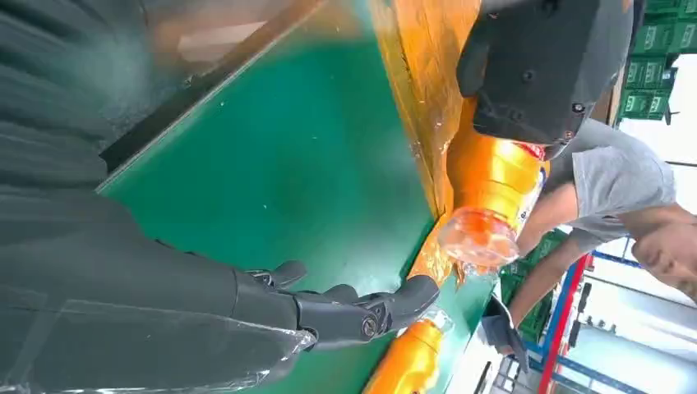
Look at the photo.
For this image, determine the depth of the spot at pixel (x=174, y=85).
Approximately 20 cm
For this image, determine the depth of the spot at pixel (x=447, y=87).
Approximately 43 cm
For this image, determine the depth of the spot at pixel (x=644, y=185).
Approximately 80 cm
For this image, determine the depth of the spot at pixel (x=316, y=359).
Approximately 37 cm
For this image, determine the depth of the spot at pixel (x=542, y=277).
Approximately 111 cm
For this image, determine the depth of the spot at pixel (x=191, y=71).
Approximately 20 cm
